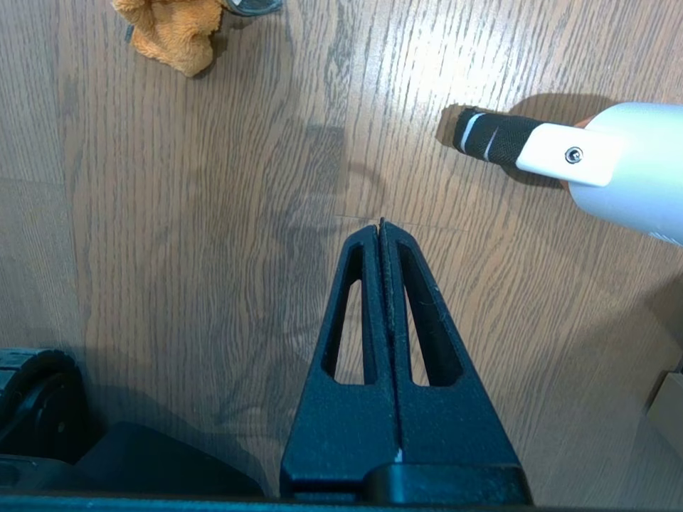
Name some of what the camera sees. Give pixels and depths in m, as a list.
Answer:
- fluffy orange cloth (173, 28): 0.309 m

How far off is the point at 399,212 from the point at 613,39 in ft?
0.728

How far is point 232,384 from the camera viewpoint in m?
0.491

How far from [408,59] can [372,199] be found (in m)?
0.120

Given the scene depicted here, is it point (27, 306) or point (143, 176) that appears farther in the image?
point (27, 306)

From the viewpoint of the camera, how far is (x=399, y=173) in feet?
1.327

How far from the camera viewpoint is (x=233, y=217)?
42.3 centimetres

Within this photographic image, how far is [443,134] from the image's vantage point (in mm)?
392

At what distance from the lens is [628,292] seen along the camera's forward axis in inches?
17.53

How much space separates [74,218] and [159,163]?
0.104m

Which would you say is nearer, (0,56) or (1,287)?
(0,56)

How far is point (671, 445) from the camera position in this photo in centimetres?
47.1

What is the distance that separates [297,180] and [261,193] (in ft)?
0.116

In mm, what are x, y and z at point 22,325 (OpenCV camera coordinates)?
(-339, 73, 476)

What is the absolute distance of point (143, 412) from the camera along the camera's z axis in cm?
51.0

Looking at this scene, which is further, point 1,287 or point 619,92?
point 1,287

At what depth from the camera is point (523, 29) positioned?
14.30 inches

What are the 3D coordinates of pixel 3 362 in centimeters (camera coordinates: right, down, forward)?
(-30.6, 9.6, 40.5)
